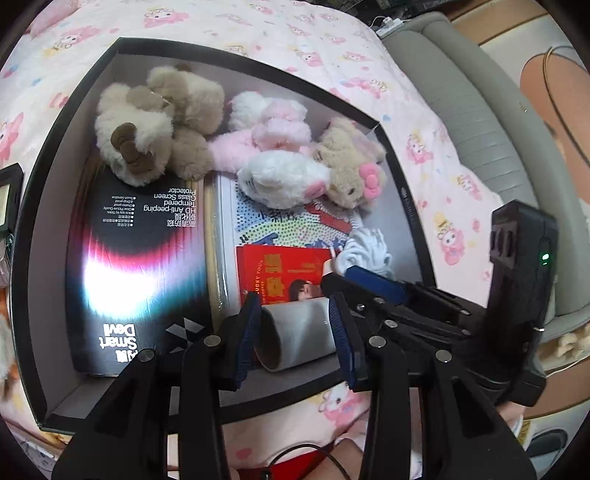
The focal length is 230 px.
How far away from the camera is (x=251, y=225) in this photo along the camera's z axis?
0.182 metres

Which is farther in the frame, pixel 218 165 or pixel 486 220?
pixel 486 220

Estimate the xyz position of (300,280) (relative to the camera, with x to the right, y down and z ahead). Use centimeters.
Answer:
(0.5, 3.4, 18.7)

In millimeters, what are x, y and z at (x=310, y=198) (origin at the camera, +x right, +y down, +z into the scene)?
(13, -34, 183)

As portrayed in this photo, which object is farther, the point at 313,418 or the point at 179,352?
the point at 313,418

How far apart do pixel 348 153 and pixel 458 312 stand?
16.0 centimetres

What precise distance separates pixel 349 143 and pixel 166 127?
15.4cm

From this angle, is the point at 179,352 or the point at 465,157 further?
the point at 465,157

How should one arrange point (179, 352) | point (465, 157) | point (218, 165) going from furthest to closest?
point (465, 157) > point (218, 165) > point (179, 352)

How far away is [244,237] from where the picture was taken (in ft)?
0.574

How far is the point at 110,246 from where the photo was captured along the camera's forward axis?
111 millimetres

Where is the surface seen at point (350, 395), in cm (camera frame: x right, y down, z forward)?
(6.5, 18.1, 21.4)

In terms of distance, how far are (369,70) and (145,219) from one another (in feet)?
1.924

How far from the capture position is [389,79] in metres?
0.421

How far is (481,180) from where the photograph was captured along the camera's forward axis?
54.0cm

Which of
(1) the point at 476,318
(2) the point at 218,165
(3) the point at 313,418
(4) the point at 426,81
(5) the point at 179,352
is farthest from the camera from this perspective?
(4) the point at 426,81

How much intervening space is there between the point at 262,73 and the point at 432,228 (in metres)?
0.363

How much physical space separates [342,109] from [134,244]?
23.5 centimetres

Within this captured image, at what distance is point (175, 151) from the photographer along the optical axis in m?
0.139

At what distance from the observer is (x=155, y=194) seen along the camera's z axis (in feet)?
0.454

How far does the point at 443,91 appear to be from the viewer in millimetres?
620

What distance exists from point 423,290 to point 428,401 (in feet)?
0.403

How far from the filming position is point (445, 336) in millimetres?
91
